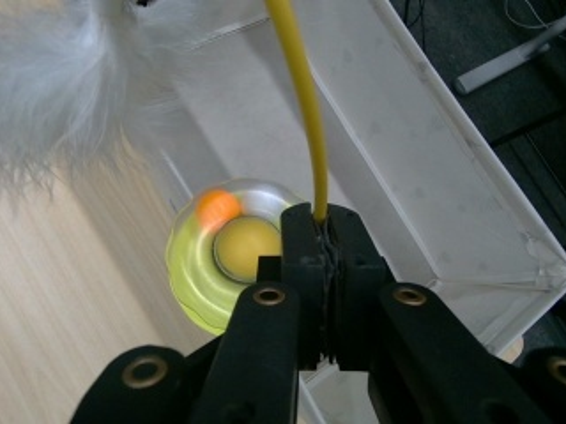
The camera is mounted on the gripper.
**Question:** What's the depth of point (x=522, y=207) in this frame?
**Answer:** About 37.8 cm.

**Question:** Between point (x=522, y=207) and point (x=464, y=25), what's the distance?
**Answer:** About 151.2 cm.

**Question:** Which of point (x=6, y=253) and point (x=499, y=143) is the camera farther from?
**Answer:** Point (x=499, y=143).

**Question:** Is point (x=105, y=310) farther from the camera than point (x=464, y=25)?
**Answer:** No.

**Question:** What distance separates point (x=250, y=373) from the camera?
**Answer:** About 5.6 cm.

**Question:** How far does point (x=250, y=373) sit from point (x=462, y=242)?
**Answer:** About 47.1 cm.

**Question:** Distance of point (x=499, y=143) relative to point (x=6, y=253)?
**Answer:** About 155.0 cm.

